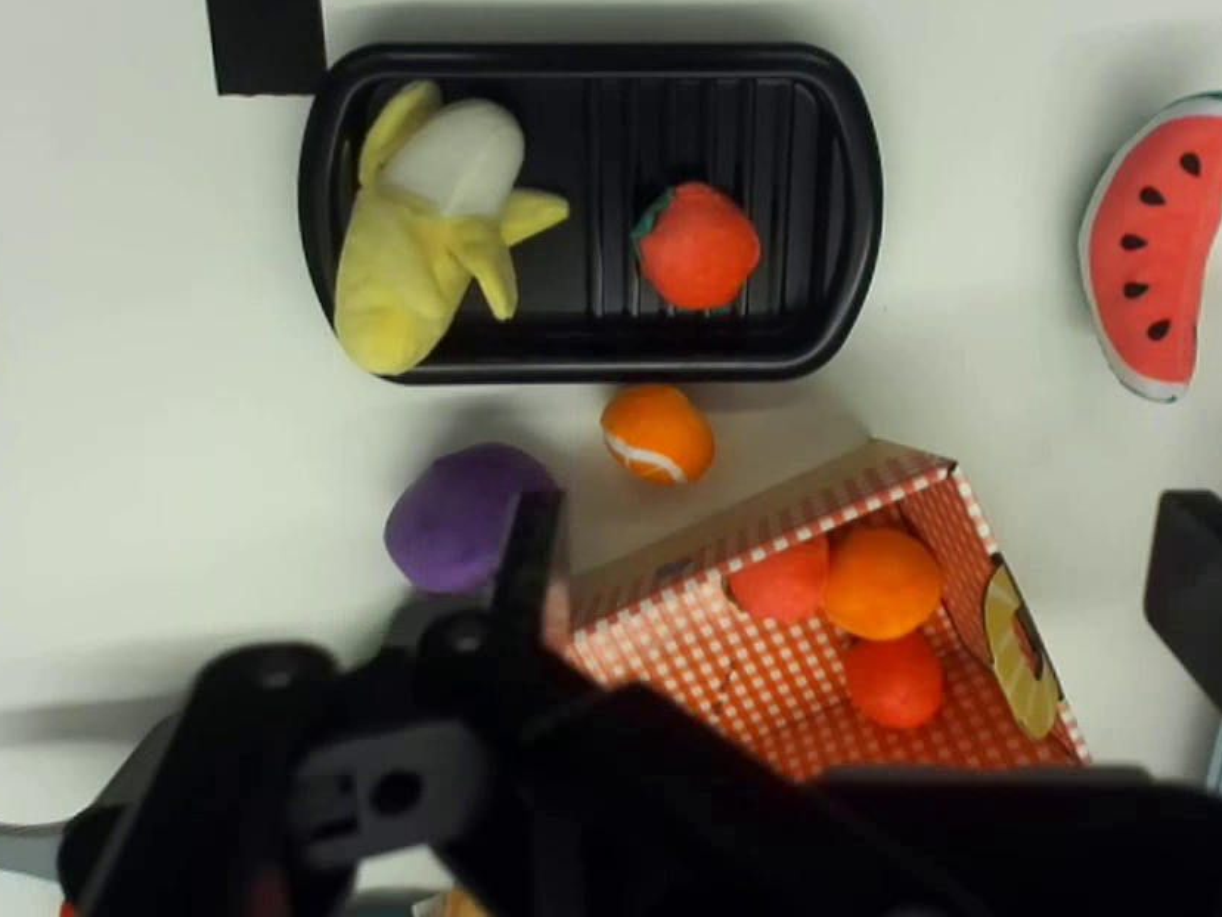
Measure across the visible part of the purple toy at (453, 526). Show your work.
Physical size ≈ 7.9 cm
Edge pixels: (412, 584), (512, 446)
Apparent size = √((512 − 412)² + (584 − 446)²) = 170 px
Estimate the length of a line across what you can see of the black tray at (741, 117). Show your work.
Physical size ≈ 15.0 cm
Edge pixels: (589, 45), (589, 380)
Apparent size = 380 − 45 = 335 px
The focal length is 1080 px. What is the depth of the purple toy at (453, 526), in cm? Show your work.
Distance from the camera = focal length × physical size ÷ apparent size = 1080 × 7.9 ÷ 170 = 50.2 cm
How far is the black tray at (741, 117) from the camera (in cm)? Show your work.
Distance from the camera = focal length × physical size ÷ apparent size = 1080 × 15.0 ÷ 335 = 48.4 cm
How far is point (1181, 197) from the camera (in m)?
0.459
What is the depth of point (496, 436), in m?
0.545
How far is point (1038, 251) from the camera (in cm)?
51.9
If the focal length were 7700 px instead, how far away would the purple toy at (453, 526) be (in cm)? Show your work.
Distance from the camera = focal length × physical size ÷ apparent size = 7700 × 7.9 ÷ 170 = 357.8 cm
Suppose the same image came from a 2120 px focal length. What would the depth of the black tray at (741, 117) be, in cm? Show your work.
Distance from the camera = focal length × physical size ÷ apparent size = 2120 × 15.0 ÷ 335 = 94.9 cm
